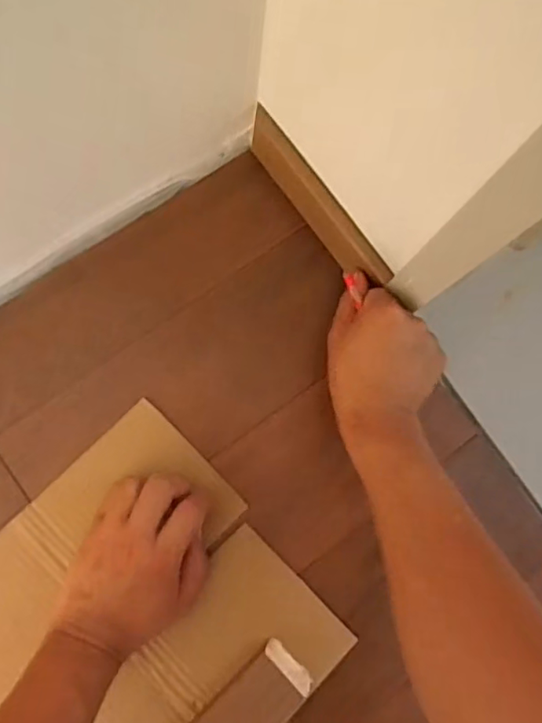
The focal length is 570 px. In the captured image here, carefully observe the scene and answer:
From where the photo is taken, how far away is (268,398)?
505mm

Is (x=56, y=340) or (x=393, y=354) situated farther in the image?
(x=56, y=340)

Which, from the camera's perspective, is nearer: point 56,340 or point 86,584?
point 86,584

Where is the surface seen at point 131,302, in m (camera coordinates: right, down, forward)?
(-0.121, -0.051, 0.498)

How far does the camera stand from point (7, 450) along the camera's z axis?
1.595ft

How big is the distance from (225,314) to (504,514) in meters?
0.30

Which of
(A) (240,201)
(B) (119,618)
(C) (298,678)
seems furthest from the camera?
(A) (240,201)

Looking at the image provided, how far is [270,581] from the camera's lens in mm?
483

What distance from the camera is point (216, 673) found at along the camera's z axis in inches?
18.40

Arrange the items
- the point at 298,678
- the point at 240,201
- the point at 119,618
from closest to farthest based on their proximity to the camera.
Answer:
the point at 119,618, the point at 298,678, the point at 240,201

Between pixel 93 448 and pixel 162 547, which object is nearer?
pixel 162 547

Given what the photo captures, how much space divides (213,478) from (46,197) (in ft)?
1.23

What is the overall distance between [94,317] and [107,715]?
0.32 meters

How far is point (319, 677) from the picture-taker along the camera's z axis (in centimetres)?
47.0

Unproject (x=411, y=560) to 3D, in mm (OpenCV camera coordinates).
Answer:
(90, 128, 367)

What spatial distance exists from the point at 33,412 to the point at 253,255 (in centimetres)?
23.7

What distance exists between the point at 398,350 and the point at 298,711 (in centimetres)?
30.0

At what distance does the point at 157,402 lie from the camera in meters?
0.49

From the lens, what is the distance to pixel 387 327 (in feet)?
1.43

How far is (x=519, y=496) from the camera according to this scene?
0.51 m

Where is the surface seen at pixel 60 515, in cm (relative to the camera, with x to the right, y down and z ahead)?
(-17.5, 12.8, 47.6)

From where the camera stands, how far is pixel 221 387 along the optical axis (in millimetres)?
500

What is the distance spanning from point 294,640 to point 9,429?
0.980 feet
